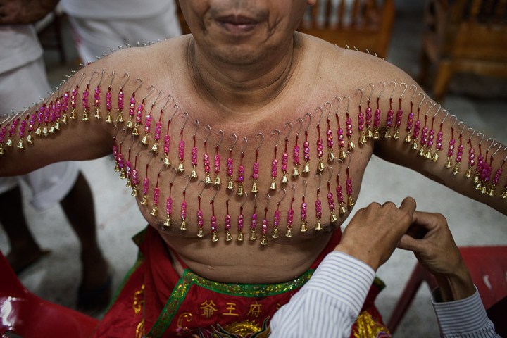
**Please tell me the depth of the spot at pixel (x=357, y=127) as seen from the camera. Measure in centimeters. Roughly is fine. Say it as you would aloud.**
One hundred twenty-two centimetres.

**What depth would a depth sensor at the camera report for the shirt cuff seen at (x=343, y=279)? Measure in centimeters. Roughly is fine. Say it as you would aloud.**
One hundred seven centimetres.

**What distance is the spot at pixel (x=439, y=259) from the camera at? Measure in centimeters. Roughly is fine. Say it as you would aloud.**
One hundred twenty centimetres.

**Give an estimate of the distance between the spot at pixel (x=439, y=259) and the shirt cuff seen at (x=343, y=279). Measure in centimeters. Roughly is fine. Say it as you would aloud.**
Twenty-one centimetres.

